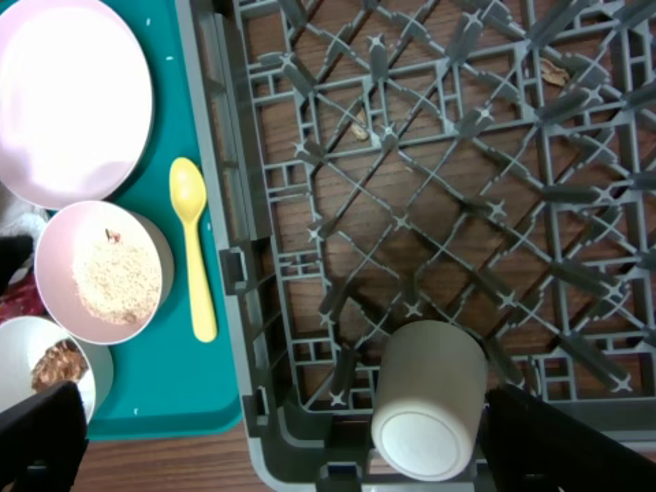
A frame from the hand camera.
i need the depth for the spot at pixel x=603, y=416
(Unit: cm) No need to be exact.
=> About 32 centimetres.
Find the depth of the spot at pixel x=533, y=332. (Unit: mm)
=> 342 millimetres, roughly.
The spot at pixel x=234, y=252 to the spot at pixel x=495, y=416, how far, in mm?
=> Roughly 209 millimetres in a straight line.
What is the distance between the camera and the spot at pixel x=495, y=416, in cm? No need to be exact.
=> Close to 9 centimetres.
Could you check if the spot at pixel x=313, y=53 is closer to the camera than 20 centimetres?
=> No.
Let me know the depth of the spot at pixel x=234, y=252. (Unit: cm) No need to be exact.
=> I'd say 28 centimetres.
